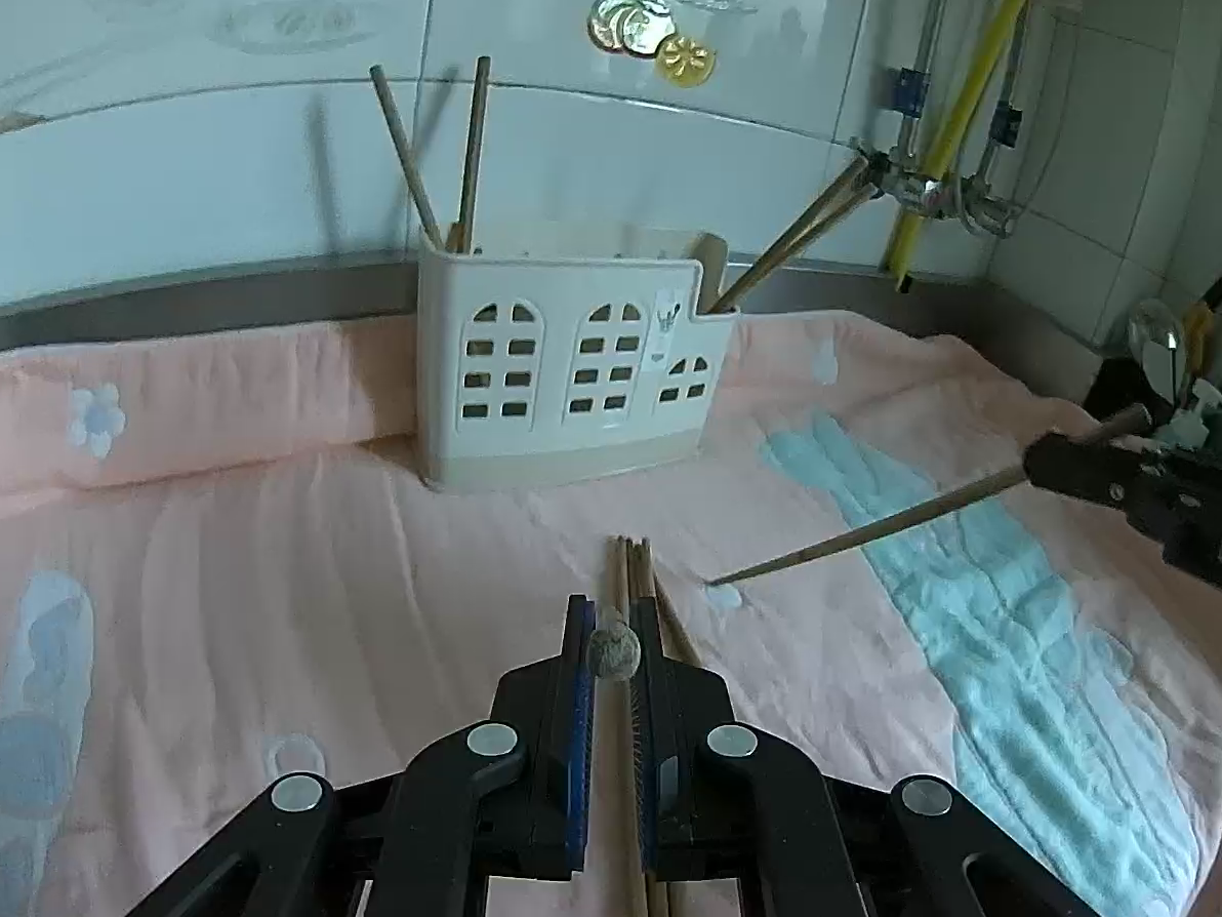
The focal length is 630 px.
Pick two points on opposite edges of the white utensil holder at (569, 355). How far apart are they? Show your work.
Physical span: about 15.6 cm
Edge pixels: (577, 226), (577, 479)
Span in the image = 479 - 226 = 253 px
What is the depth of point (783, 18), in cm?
37.1
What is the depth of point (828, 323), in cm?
52.4
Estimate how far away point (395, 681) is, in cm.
24.9
